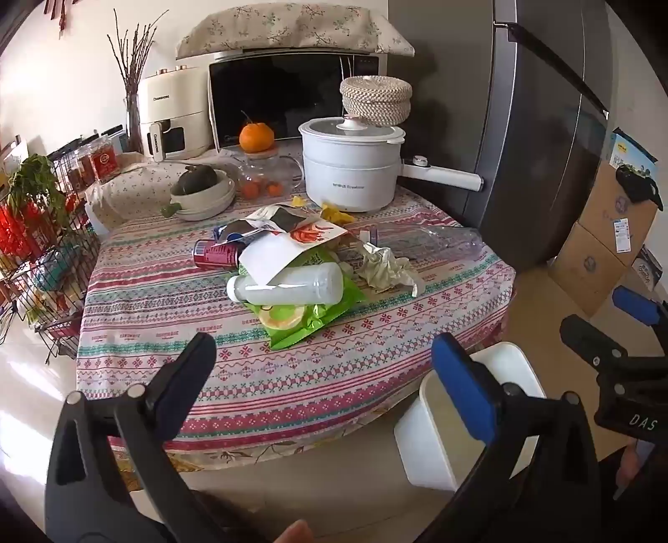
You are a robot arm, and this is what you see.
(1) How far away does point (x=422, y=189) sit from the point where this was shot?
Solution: Approx. 76.8 cm
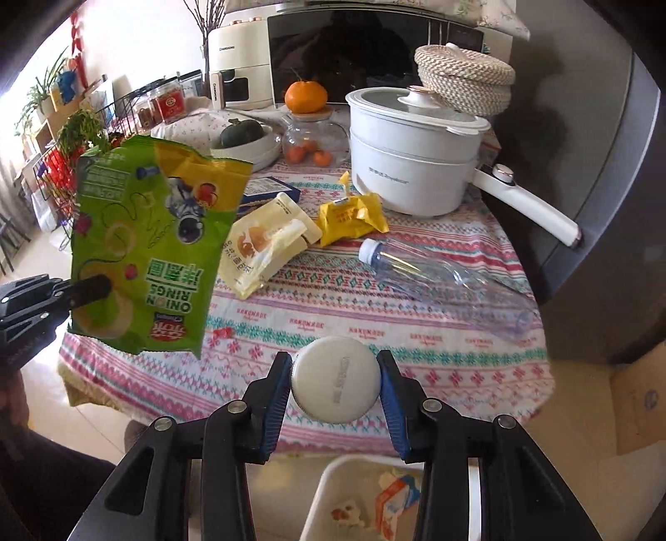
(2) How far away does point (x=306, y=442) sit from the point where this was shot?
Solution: Approx. 22.0 cm
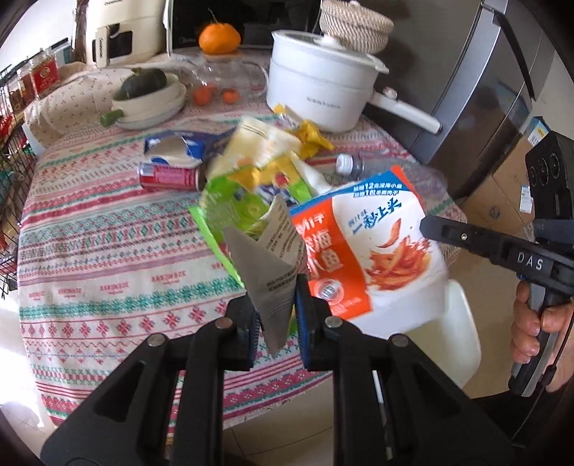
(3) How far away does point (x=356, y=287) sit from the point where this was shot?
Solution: Approx. 16.0 cm
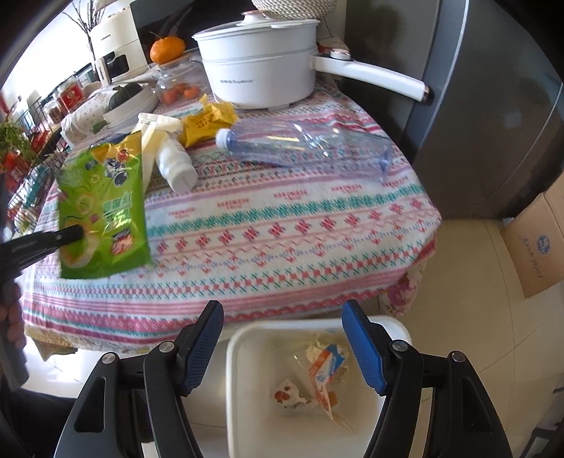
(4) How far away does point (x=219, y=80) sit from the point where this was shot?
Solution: Approx. 28.6 cm
